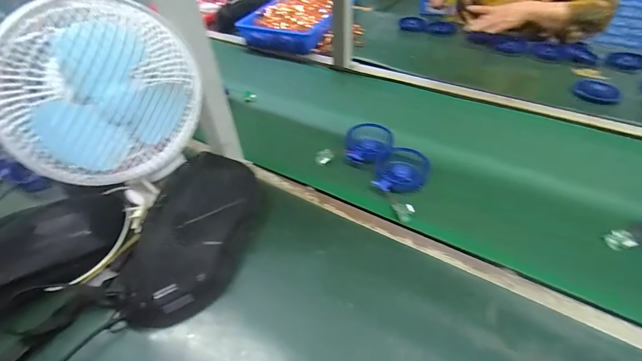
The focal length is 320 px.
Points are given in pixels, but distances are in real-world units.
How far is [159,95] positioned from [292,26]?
0.55m

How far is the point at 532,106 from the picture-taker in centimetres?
69.8

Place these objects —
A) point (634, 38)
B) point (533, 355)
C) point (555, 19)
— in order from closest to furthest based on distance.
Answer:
point (533, 355)
point (555, 19)
point (634, 38)

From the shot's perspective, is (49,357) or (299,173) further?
(299,173)

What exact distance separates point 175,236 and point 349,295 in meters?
0.24

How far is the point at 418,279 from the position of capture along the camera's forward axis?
42.5cm

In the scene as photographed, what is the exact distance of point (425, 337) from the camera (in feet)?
1.24

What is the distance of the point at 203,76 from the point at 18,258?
1.117 feet

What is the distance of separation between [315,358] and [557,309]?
0.967 ft

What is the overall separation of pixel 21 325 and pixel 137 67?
0.36m

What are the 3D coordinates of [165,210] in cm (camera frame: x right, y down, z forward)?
(-20.6, 4.1, 42.5)

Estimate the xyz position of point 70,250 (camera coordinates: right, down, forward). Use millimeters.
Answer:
(-342, 96, 437)

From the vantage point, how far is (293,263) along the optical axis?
0.45m

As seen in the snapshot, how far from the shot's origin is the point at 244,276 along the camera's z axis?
1.420ft

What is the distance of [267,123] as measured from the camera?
2.607 feet

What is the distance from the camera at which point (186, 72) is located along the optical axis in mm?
440

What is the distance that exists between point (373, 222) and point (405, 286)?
109 millimetres

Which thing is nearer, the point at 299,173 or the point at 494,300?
the point at 494,300

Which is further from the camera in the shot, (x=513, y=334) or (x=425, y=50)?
(x=425, y=50)

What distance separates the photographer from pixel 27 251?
42.4 cm

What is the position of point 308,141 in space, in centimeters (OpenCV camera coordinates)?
(-3.4, -10.1, 83.6)

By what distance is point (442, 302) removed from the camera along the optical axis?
401mm

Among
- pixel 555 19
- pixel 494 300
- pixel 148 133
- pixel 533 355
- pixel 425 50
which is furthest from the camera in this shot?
pixel 425 50
